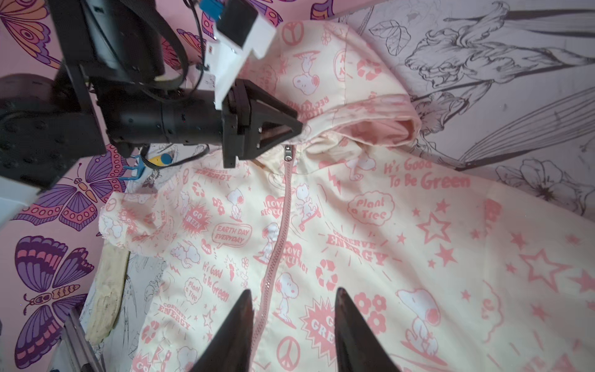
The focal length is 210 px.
depth of the spot at [518, 140]: 18.7 centimeters
the spot at [369, 217] z-depth: 21.8 centimeters
the spot at [348, 75] or the spot at [79, 174] farther away: The spot at [79, 174]
larger camera distance the spot at [185, 231] or the spot at [413, 68]: The spot at [185, 231]
point-to-point distance the spot at [185, 231]–the spot at [79, 174]: 47.4 centimeters
range to the spot at [324, 97]: 27.9 centimeters
3D distance between the spot at [518, 140] and the spot at [369, 217]: 14.4 centimeters
Euclidean distance the spot at [324, 97] to the spot at [413, 68]: 11.1 centimeters
